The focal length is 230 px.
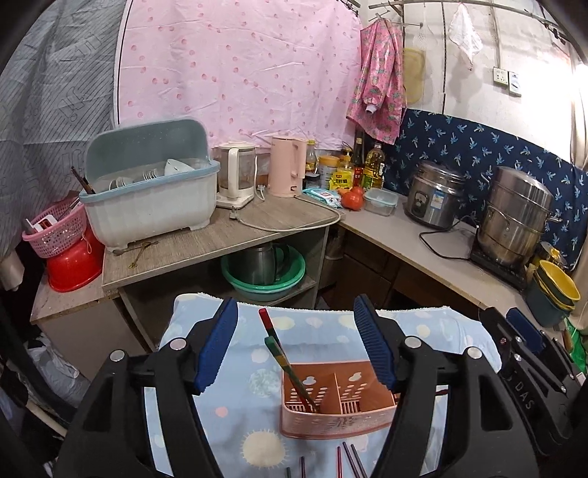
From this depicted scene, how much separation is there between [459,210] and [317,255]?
2.669 ft

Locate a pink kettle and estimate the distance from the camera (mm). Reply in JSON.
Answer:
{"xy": [286, 165], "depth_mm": 857}

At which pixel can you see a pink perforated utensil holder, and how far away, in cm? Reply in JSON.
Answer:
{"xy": [336, 399], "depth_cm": 21.7}

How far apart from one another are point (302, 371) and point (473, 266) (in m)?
0.743

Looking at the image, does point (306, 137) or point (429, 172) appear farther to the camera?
point (306, 137)

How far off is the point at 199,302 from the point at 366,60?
51.80 inches

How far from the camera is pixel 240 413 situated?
26.2 centimetres

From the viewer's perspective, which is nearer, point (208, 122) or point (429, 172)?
point (208, 122)

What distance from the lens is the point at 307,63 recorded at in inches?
32.78

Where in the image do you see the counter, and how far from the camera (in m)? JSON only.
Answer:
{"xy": [282, 216], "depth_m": 0.753}

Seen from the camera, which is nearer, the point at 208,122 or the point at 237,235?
the point at 237,235

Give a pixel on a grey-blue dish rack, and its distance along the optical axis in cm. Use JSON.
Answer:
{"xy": [150, 195], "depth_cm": 46.7}

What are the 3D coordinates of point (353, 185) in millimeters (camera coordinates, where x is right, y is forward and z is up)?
(284, 1047, 255)

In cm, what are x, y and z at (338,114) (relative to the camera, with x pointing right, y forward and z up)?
(24.3, 109.9, 68.5)

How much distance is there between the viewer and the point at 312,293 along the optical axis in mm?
1036

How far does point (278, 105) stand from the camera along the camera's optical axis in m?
0.859

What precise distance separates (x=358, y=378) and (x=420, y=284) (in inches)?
22.78

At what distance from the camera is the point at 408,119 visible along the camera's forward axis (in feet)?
3.311

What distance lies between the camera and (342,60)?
931mm

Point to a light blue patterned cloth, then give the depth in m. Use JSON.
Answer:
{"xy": [238, 404], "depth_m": 0.276}

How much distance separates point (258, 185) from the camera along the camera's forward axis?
3.205 feet

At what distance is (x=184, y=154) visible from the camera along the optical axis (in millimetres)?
652
